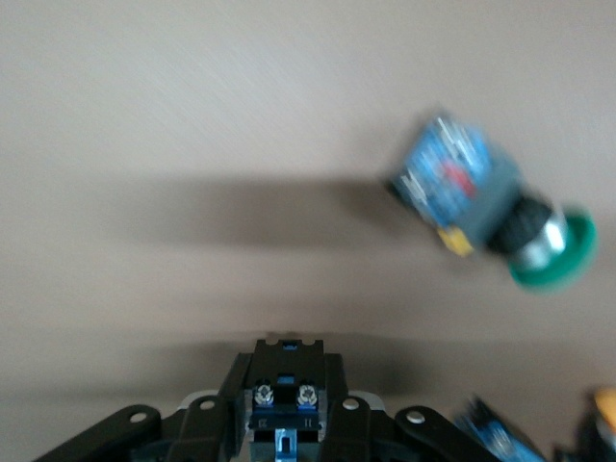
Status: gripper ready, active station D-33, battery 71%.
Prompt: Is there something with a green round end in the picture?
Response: Yes, there is an object with a green round end.

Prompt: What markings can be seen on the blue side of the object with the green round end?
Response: It has a blurry mix of light streaks and a reddish patch on blue.

Prompt: does the point at (398, 386) sit further than 3 inches away from the lens
(Y/N)
Response: Y

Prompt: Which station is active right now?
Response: The active station is D-33.

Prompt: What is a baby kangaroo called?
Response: A joey

Prompt: please estimate depth for the point at (281, 408)
Answer in inches.
Response: The distance between the camera and the point at (281, 408) comes out to 5.1 inches.

Prompt: Distance of the point at (332, 211) relative to the point at (281, 408) (inches)?
Response: The distance of the point at (281, 408) from the point at (332, 211) is about 3.2 inches.

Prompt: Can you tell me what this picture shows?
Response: A black gripper reaches over a pale surface where a blurry blue and grey object with a green round end lies, with another partly visible object at the lower right.

